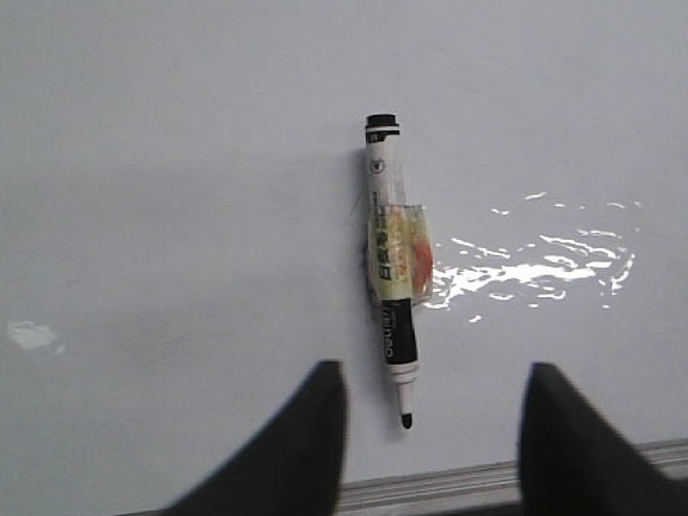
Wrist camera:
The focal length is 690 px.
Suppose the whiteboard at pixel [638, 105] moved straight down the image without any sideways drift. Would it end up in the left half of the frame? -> No.
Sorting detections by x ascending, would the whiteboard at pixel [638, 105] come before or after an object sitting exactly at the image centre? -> After.
